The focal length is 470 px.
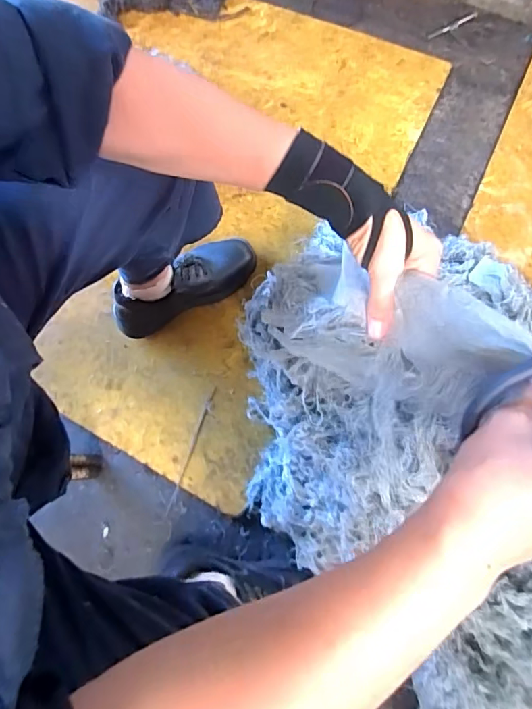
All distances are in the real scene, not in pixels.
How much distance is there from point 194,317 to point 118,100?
585 mm

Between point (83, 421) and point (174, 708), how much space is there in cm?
63.6

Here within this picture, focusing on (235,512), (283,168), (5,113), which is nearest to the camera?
(5,113)

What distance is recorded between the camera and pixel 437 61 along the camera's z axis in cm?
90.6

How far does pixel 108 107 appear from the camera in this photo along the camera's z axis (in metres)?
0.279

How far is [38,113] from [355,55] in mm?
932

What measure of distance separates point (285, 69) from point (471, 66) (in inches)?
16.50

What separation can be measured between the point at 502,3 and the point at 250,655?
1.270 meters

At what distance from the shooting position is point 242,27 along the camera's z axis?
97.9 cm

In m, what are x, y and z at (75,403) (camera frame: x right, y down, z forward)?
(-0.322, 0.068, 0.847)

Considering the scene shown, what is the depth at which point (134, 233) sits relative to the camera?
0.454m

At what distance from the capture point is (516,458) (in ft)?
0.854

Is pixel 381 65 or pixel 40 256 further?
pixel 381 65

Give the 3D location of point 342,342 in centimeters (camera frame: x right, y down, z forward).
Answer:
(8.5, -2.1, 52.3)

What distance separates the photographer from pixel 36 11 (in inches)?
9.45

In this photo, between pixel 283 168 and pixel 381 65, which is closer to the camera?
pixel 283 168

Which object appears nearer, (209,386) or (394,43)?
(209,386)

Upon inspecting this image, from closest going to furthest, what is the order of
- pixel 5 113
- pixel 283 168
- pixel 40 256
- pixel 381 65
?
1. pixel 5 113
2. pixel 283 168
3. pixel 40 256
4. pixel 381 65

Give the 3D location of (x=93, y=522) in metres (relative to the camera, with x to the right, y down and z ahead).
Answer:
(-0.263, 0.239, 0.809)

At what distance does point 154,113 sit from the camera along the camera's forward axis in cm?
28.7

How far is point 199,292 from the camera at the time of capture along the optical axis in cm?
80.6

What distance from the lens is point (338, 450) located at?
62.4cm

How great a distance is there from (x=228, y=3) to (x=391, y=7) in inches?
15.77
